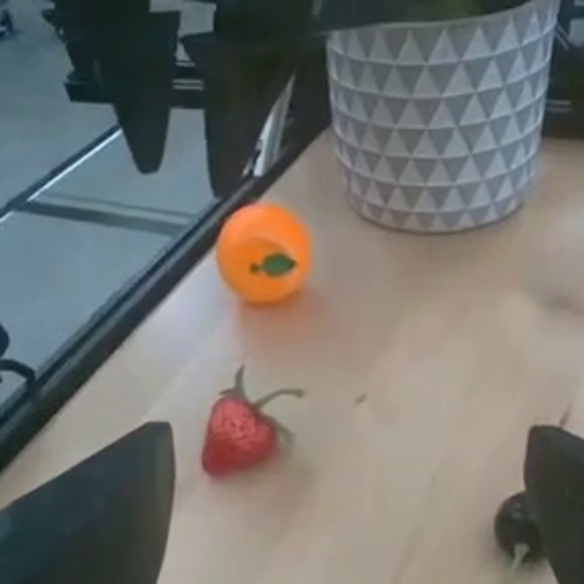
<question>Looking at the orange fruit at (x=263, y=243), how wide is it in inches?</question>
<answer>2.1</answer>
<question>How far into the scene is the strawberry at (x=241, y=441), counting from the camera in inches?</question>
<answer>10.9</answer>
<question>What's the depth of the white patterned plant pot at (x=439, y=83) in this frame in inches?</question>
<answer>13.7</answer>
